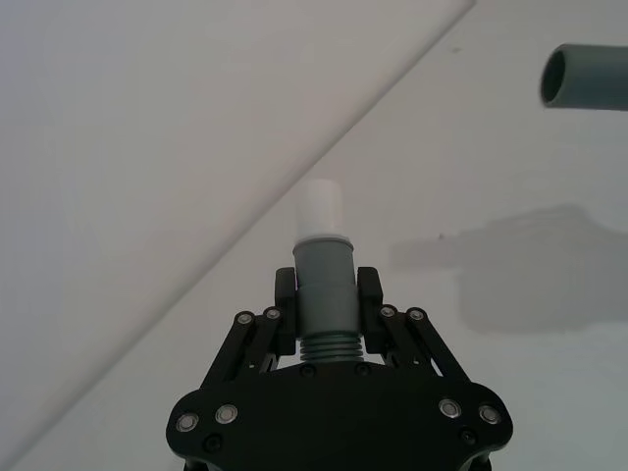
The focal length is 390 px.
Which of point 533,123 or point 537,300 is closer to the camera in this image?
point 537,300

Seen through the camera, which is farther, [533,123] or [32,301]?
[533,123]

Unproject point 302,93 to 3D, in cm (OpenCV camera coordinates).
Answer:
(-1.0, -13.2, 35.5)

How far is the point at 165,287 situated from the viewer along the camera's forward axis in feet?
0.993

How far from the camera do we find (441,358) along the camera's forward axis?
12.4 centimetres

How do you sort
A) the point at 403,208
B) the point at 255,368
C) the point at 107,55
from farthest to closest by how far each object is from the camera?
the point at 403,208 > the point at 107,55 > the point at 255,368

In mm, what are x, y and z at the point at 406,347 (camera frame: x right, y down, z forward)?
(31, 37, 129)

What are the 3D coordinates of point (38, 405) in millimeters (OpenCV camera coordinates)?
(-184, 113, 256)

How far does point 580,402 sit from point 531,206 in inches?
5.59

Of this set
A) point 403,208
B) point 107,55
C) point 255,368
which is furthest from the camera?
point 403,208

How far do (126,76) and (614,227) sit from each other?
0.341 metres

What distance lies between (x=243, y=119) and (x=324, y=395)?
25.8 cm

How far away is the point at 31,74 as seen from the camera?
201 mm

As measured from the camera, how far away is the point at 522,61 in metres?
0.406

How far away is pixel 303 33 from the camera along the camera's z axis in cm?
32.6

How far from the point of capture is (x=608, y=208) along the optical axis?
0.278 metres

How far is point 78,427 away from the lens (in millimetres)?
245

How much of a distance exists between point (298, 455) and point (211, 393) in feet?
0.097

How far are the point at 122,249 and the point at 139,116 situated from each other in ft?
0.306

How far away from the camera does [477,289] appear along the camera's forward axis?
0.257 metres

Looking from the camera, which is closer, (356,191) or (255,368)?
(255,368)

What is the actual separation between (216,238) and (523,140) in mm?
278

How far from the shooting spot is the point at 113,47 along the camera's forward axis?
22.4cm
